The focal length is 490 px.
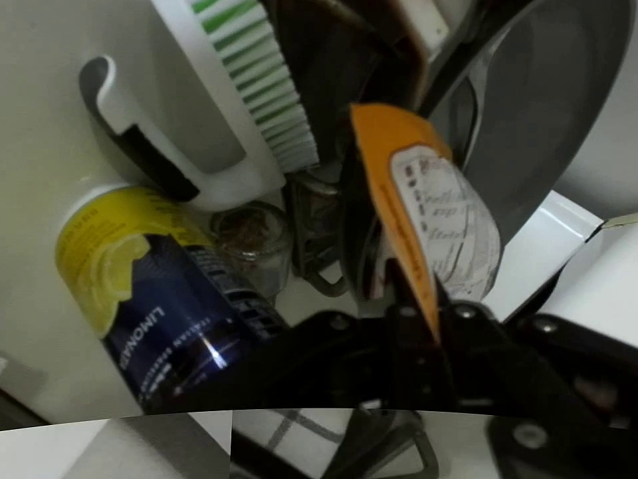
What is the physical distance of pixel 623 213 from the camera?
44.6cm

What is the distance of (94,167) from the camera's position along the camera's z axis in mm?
186

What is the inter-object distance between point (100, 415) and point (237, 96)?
0.738ft

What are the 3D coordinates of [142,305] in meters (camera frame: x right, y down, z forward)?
(-0.058, 0.022, 0.160)

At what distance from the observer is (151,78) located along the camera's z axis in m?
0.179

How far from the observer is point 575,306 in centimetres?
38.3

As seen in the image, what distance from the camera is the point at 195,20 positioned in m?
0.142

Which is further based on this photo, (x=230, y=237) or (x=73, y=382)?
(x=73, y=382)

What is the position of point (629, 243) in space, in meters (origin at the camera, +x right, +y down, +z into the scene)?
(0.254, 0.003, 0.400)

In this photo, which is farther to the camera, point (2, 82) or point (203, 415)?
point (2, 82)

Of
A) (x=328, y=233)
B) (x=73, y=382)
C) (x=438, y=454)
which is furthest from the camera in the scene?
(x=328, y=233)

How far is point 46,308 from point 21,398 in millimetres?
61

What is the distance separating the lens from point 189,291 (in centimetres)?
16.2

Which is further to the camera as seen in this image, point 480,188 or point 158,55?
point 480,188

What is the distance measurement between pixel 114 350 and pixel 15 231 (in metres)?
0.062

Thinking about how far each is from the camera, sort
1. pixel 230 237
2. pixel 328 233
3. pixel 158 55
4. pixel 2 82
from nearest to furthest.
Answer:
1. pixel 2 82
2. pixel 158 55
3. pixel 230 237
4. pixel 328 233

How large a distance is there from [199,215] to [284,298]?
0.448ft

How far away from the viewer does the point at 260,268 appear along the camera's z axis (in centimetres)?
23.8

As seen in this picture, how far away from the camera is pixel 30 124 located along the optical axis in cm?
16.1

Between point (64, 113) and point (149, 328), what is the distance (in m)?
0.080

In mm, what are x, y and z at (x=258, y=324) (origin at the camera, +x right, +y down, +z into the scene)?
(-20, 28, 158)

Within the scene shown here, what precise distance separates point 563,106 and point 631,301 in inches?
7.18

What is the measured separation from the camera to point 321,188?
26.3cm
